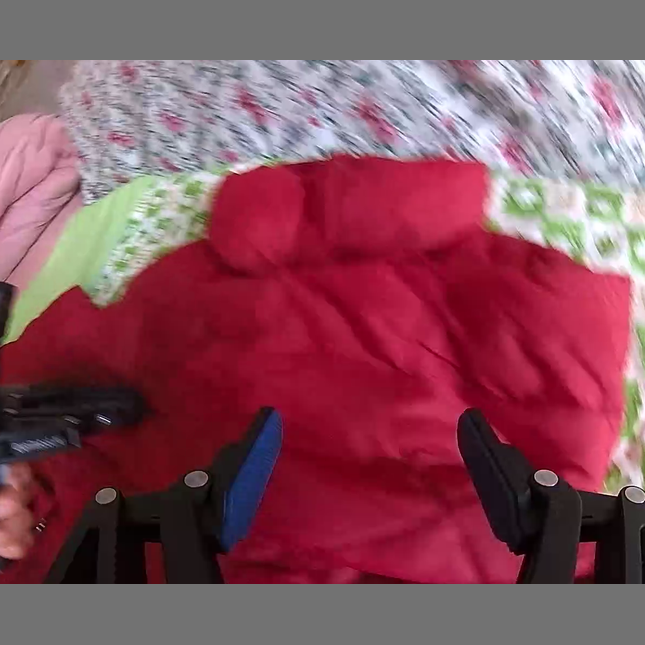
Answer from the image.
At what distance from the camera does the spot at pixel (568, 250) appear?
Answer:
About 216 millimeters.
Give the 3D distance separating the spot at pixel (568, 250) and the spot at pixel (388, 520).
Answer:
About 246 millimeters.
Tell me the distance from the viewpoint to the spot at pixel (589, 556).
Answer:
About 86 millimeters.
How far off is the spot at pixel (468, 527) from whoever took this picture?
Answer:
About 110 millimeters.
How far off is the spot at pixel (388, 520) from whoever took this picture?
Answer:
About 118 millimeters.
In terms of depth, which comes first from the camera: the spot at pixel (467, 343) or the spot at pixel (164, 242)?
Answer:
The spot at pixel (467, 343).
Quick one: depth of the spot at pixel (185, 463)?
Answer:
About 162 millimeters.
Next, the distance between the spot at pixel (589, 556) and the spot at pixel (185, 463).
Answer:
About 211 millimeters.
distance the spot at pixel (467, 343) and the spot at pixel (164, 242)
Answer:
About 401 millimeters.
